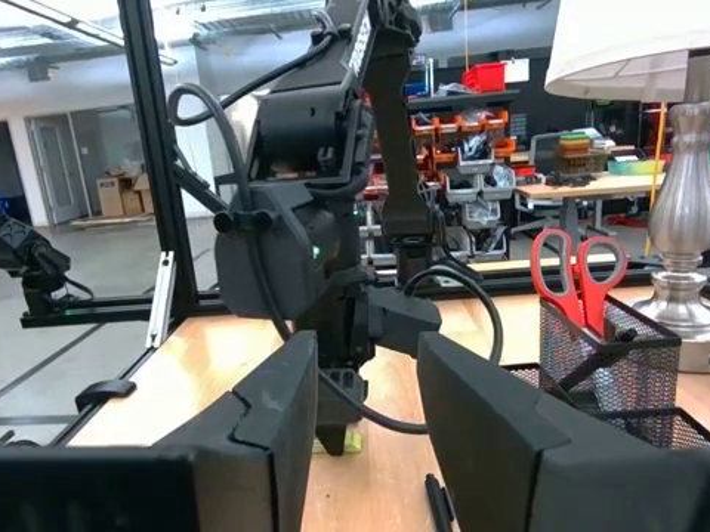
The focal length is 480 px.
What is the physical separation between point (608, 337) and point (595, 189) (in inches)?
84.19

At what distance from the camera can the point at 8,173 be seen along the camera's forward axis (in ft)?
16.02

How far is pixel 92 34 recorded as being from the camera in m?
4.56

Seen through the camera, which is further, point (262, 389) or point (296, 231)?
point (296, 231)

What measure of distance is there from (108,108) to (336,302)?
5.58 meters

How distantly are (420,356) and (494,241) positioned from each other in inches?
91.60

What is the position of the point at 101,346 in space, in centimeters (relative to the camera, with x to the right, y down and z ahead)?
(-149.1, 47.4, 267.6)

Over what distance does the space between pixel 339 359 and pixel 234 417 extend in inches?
11.24

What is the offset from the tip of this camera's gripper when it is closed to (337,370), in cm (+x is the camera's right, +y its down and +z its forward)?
(-1.5, 5.4, 22.1)

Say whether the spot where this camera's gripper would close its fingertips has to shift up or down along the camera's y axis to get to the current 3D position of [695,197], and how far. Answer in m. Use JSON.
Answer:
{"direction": "up", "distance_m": 0.082}

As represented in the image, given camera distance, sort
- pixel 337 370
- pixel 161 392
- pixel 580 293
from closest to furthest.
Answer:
pixel 337 370 → pixel 580 293 → pixel 161 392

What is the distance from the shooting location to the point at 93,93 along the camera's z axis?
4893mm

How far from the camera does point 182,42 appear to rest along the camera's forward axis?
4892mm

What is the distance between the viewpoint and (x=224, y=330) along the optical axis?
663 mm

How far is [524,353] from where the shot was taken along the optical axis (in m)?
0.54

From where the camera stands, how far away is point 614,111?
141.95 inches

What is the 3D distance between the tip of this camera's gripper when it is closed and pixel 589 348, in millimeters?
281

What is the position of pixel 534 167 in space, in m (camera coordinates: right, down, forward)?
(1.007, -0.555, 2.761)

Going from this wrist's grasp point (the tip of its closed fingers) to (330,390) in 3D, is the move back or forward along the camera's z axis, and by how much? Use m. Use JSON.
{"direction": "forward", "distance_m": 0.193}

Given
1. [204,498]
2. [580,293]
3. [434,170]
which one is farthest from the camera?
[434,170]

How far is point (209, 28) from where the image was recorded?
4.91 meters

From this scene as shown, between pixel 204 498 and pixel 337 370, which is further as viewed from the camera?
pixel 337 370

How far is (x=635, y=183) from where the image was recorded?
229.6 cm

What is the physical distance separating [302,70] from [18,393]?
8.351 ft

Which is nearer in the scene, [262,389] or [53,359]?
[262,389]

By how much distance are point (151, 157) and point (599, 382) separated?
60.6 cm

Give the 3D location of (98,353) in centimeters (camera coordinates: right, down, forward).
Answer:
(-145.7, 50.0, 258.2)
